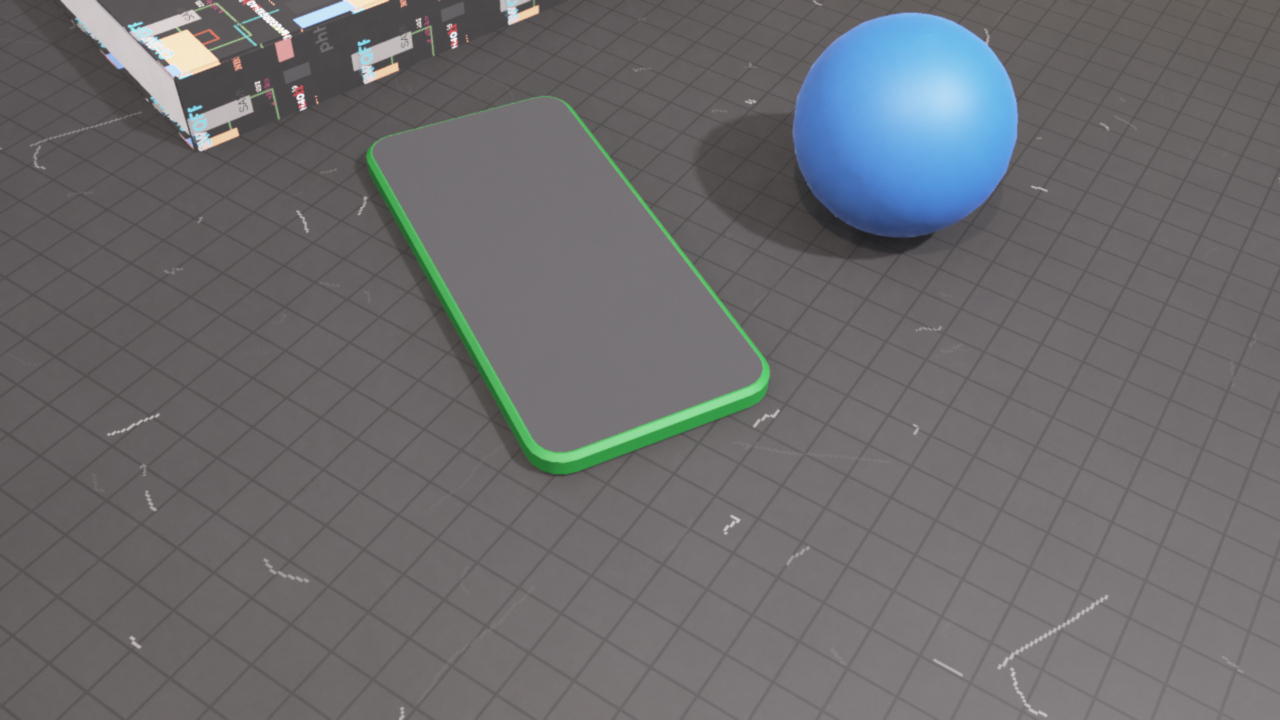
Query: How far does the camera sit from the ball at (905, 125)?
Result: roughly 34.1 cm
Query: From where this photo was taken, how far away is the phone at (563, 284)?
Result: roughly 35.8 cm
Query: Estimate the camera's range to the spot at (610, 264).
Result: roughly 36.4 cm
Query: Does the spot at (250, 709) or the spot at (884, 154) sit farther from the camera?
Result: the spot at (884, 154)
